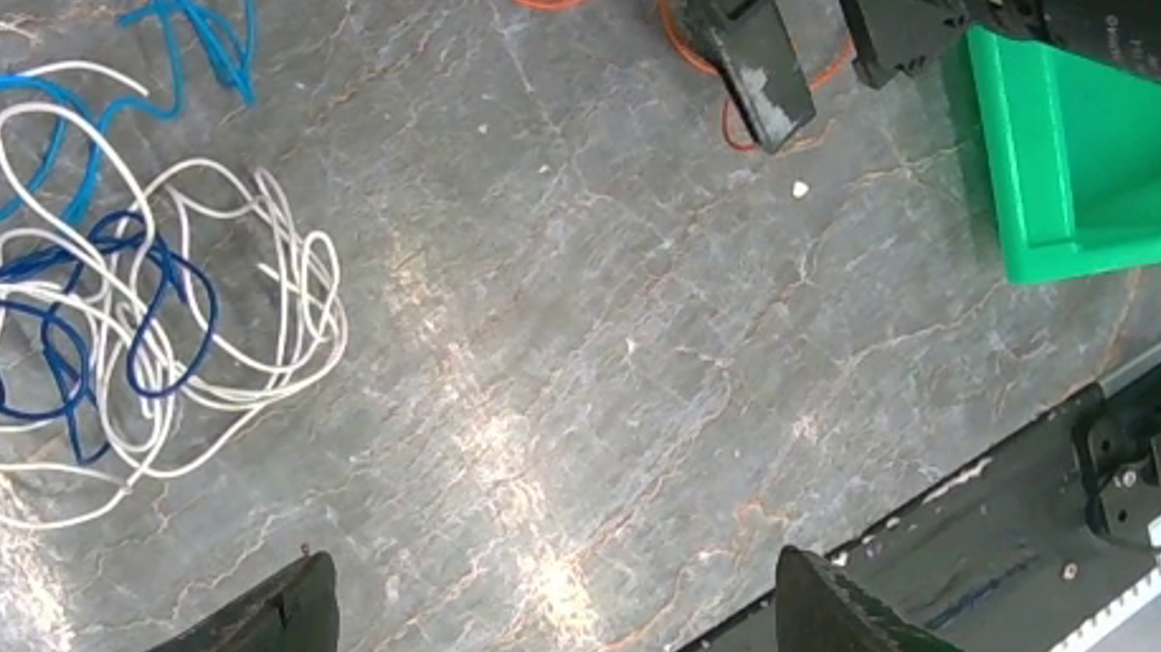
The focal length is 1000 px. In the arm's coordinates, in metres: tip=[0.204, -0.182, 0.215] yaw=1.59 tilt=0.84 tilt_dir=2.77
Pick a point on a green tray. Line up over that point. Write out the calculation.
Green tray: pixel (1119, 173)
Going straight down, the gripper lands at: (319, 445)
Offset right in the picture ~ 0.376 m
Offset up in the picture ~ 0.114 m
Picture right, in the arm's axes = (cos(yaw), sin(yaw)) = (cos(1.59), sin(1.59)) = (-0.019, 1.000)
Picture up, in the arm's axes = (-sin(yaw), cos(yaw)) = (-1.000, -0.019)
Move = offset right * picture right + offset up * picture up = 0.376 * (-0.019, 1.000) + 0.114 * (-1.000, -0.019) = (-0.121, 0.374) m
New position = tip + move = (0.204, -0.182) + (-0.121, 0.374) = (0.083, 0.192) m
Length of the move = sqrt((-0.121)**2 + 0.374**2) = 0.393 m
Lined up before moving (within 0.02 m)? 0.393 >= 0.02, so no
